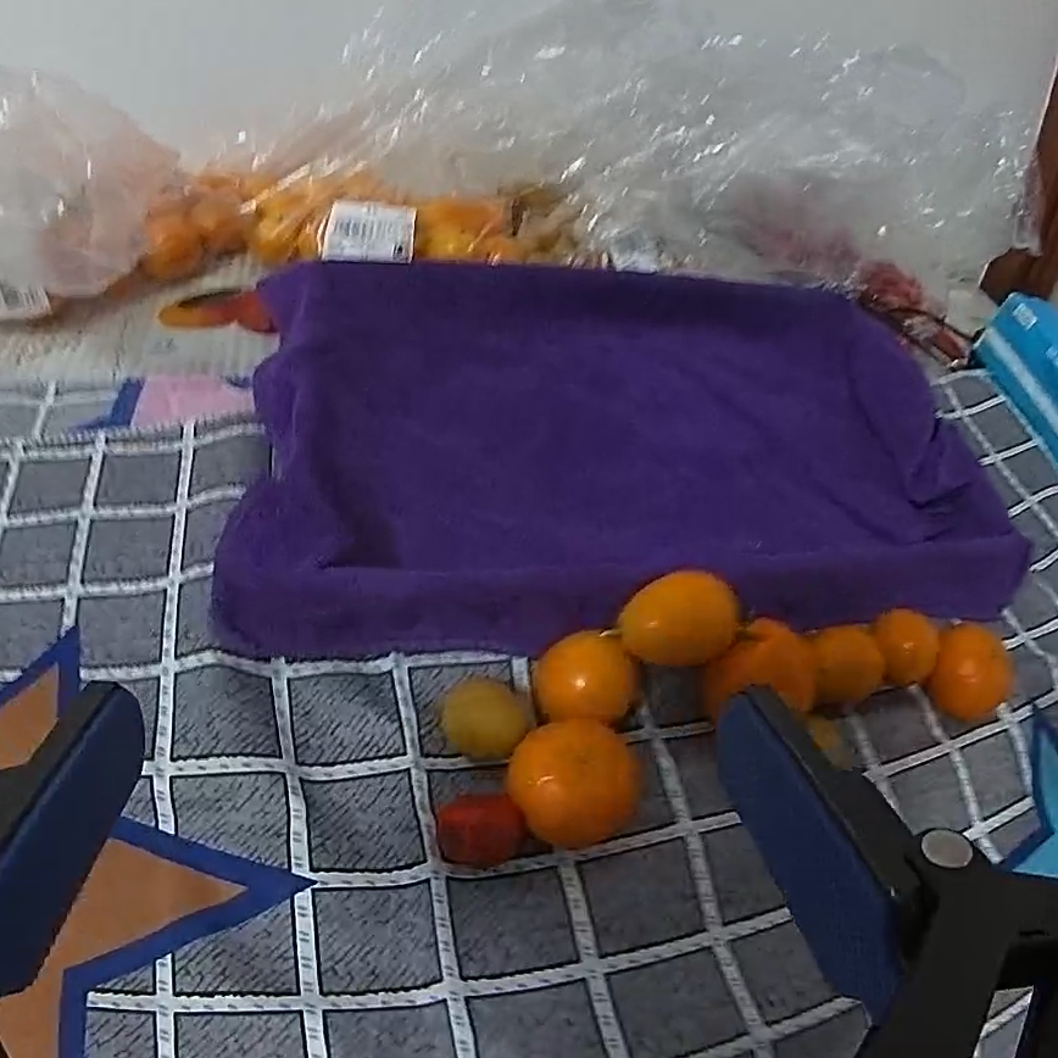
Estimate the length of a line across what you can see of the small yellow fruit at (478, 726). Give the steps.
Physical span ≈ 2.7 cm
Edges: (463, 756), (503, 683)
Span in the image = √((503 - 463)² + (756 - 683)²) = 83 px
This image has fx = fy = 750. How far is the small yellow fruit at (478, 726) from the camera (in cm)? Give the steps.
Distance = focal length · physical span / span in the image = 750 · 2.7 / 83 = 24.4 cm
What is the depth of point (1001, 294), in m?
0.59
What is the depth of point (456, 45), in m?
0.38
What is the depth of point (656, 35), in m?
0.40
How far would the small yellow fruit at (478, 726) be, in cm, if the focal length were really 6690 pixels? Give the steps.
Distance = focal length · physical span / span in the image = 6690 · 2.7 / 83 = 217.6 cm
